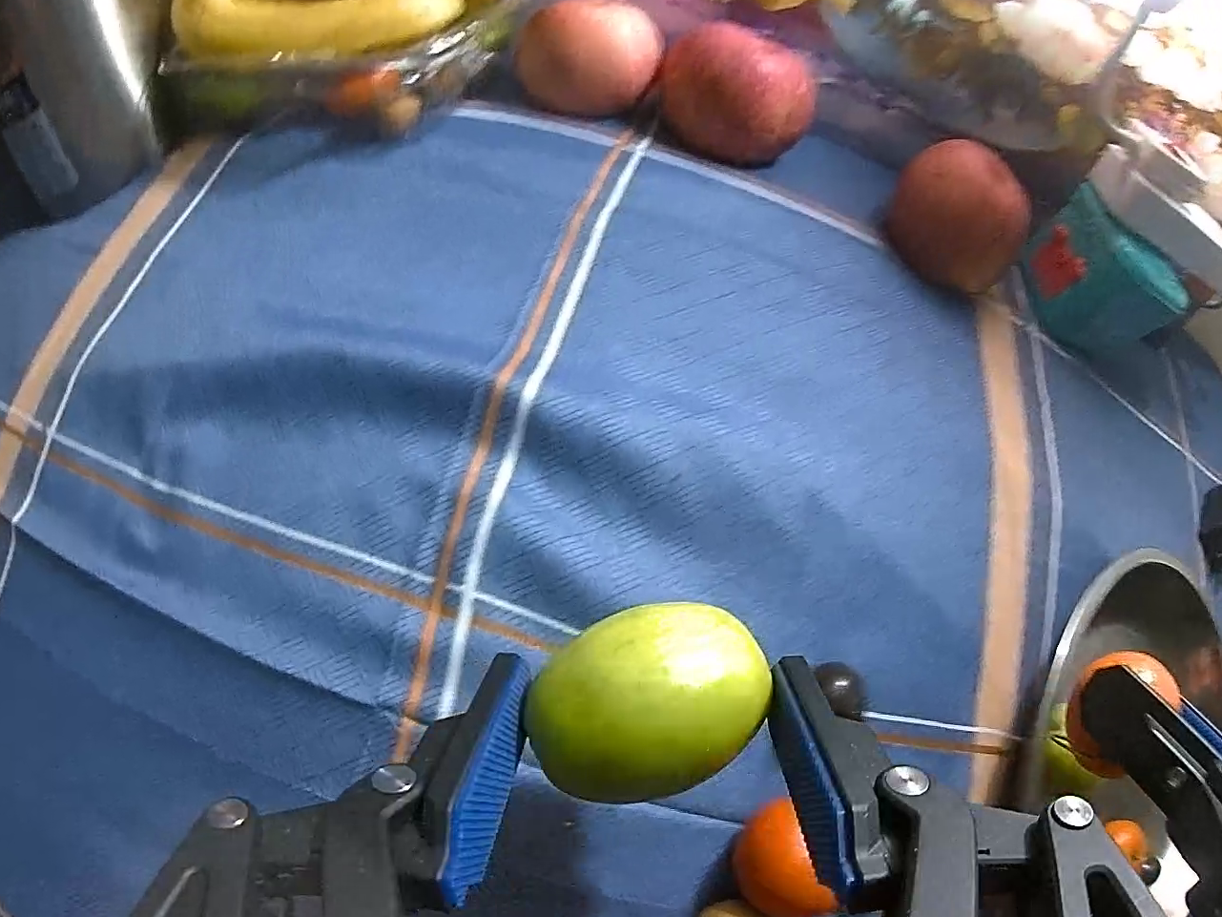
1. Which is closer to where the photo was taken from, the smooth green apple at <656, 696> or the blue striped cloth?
The smooth green apple
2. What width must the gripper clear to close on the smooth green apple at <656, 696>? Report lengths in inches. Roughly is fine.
2in
